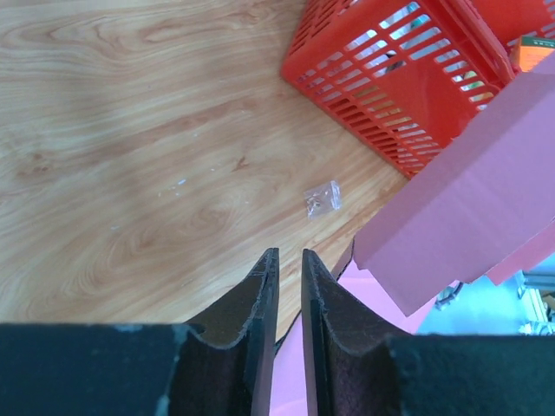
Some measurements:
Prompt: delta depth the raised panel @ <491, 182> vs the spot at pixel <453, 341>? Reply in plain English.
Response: The range offset of the raised panel @ <491, 182> beyond the spot at pixel <453, 341> is 7.9 centimeters.

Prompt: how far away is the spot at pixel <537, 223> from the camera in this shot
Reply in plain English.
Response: Looking through the camera, the spot at pixel <537, 223> is about 10.6 centimeters away.

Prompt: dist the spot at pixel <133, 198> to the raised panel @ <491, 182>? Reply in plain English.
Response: In the real scene, the spot at pixel <133, 198> and the raised panel @ <491, 182> are separated by 32.1 centimeters, point to point.

